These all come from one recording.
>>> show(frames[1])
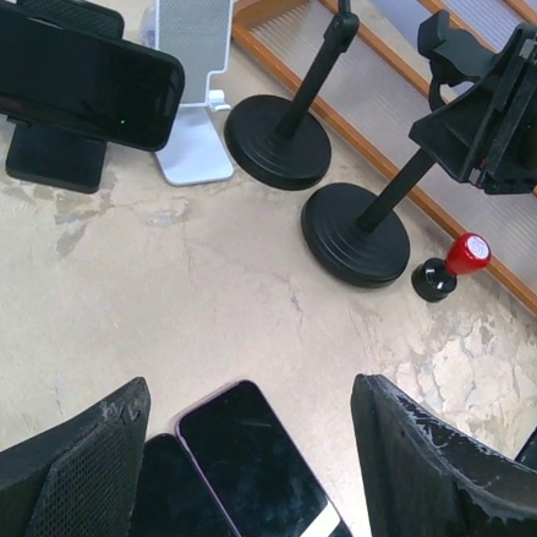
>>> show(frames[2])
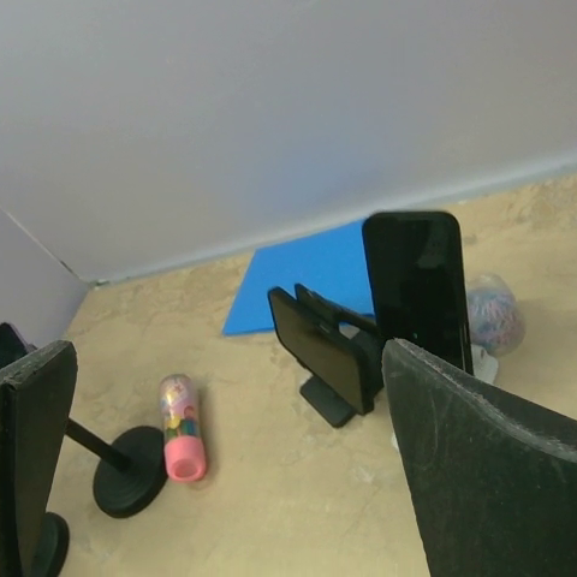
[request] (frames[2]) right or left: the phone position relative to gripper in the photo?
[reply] Right
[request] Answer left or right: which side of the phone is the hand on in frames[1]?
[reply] Right
